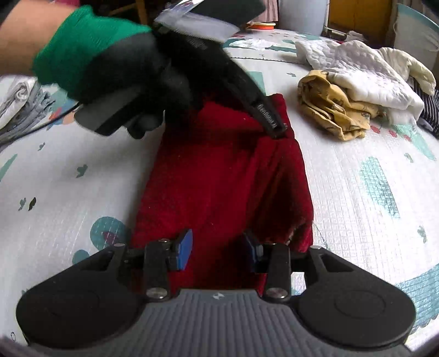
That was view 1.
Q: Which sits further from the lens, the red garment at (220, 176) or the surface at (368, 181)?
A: The surface at (368, 181)
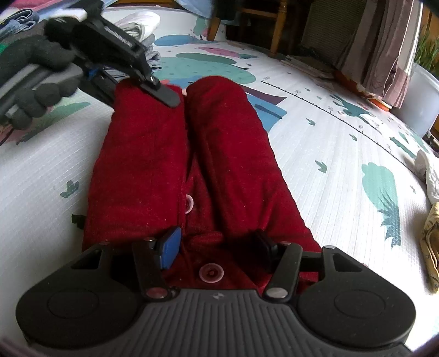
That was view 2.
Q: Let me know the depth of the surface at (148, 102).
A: Around 16.3 cm
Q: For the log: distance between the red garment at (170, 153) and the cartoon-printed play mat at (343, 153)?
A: Around 30.1 cm
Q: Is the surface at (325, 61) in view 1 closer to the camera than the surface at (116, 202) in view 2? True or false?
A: False
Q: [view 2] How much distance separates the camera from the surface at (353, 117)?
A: Around 46.0 cm
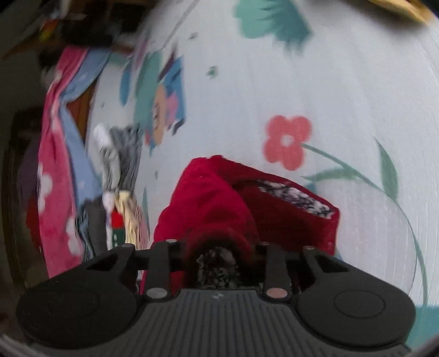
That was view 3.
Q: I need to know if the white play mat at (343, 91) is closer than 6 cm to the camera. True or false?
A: False
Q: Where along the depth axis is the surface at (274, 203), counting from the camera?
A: Around 14.0 cm
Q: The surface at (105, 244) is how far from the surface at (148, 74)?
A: Around 58.4 cm
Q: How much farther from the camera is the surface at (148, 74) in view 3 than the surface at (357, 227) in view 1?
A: 41.2 cm
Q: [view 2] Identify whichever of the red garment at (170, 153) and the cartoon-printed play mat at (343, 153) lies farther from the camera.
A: The cartoon-printed play mat
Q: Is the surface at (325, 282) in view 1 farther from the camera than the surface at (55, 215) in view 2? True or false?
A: False
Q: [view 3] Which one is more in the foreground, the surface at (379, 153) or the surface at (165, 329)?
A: The surface at (165, 329)
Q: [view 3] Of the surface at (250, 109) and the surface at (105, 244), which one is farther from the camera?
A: The surface at (105, 244)
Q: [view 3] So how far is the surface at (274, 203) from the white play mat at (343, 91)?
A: Around 11.2 cm
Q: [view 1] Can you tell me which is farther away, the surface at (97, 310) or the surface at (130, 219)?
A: The surface at (130, 219)
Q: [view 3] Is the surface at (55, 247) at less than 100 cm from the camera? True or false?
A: True
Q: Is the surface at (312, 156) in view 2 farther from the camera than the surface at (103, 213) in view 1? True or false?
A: True
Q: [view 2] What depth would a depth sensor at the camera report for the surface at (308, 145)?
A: Around 29.5 cm
